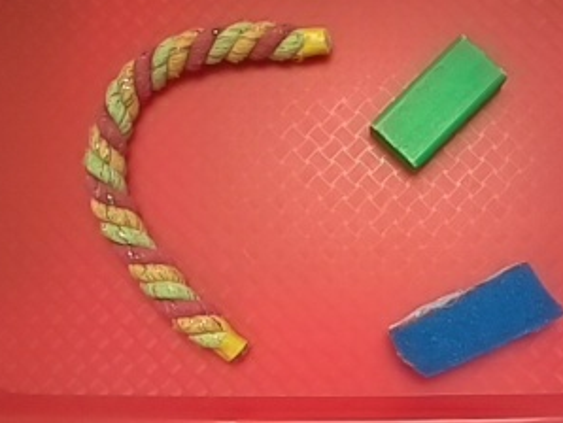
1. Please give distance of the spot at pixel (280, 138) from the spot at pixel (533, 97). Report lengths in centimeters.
12.3 centimeters
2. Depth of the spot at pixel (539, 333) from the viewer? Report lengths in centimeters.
27.4 centimeters
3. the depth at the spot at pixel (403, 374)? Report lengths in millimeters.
279 millimeters
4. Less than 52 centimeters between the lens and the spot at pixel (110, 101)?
yes
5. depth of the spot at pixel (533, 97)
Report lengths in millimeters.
292 millimeters
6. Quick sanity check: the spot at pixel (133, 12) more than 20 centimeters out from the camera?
yes
